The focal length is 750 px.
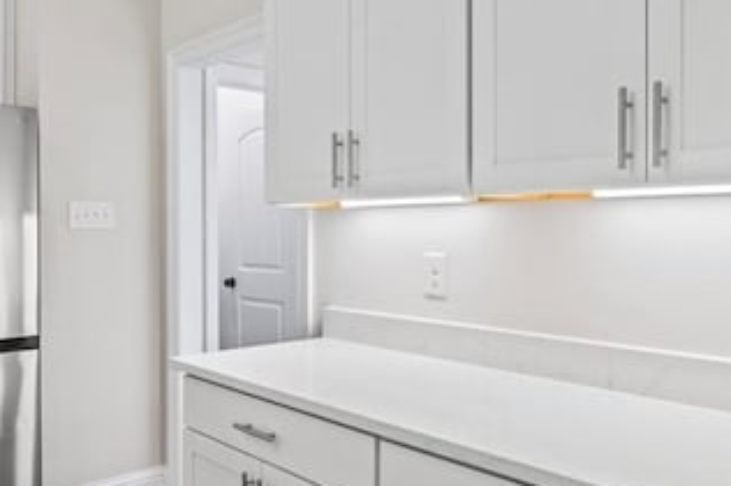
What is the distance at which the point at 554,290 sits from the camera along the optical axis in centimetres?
193

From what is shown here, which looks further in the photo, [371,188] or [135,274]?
[135,274]

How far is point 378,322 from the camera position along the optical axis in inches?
91.0

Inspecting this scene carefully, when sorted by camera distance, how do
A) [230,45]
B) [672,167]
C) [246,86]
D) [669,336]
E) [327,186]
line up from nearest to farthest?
[672,167], [669,336], [327,186], [230,45], [246,86]

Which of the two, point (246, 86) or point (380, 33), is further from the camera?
point (246, 86)

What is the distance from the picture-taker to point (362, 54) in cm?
197

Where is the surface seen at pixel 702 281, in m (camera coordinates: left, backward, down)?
(-0.69, -1.68, 0.08)

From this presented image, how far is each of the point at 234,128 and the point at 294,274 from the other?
0.99 metres

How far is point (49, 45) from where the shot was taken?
9.82ft

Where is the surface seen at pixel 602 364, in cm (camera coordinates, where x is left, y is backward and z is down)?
(-53, -181, 28)

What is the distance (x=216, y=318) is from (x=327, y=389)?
6.04 ft

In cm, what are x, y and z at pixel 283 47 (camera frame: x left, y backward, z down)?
(25, -220, -57)

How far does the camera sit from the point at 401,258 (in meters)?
2.28

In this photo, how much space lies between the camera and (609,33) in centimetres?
151

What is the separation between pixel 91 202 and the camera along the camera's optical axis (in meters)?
3.15

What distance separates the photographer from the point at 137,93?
332 centimetres

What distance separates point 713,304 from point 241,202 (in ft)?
9.89

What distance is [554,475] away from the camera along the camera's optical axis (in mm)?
1183

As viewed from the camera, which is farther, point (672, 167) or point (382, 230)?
point (382, 230)

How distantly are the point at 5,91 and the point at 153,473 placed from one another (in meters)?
1.84

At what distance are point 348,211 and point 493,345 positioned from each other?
69cm

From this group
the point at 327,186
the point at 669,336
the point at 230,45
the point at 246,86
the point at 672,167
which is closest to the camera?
the point at 672,167

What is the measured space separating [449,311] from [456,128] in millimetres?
598
